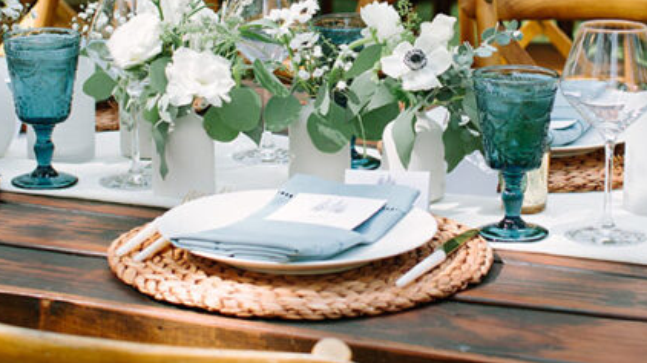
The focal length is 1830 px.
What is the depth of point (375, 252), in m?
1.959
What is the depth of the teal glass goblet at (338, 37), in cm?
223.0
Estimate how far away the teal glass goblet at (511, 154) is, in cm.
194.2
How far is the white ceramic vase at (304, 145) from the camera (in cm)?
215.2
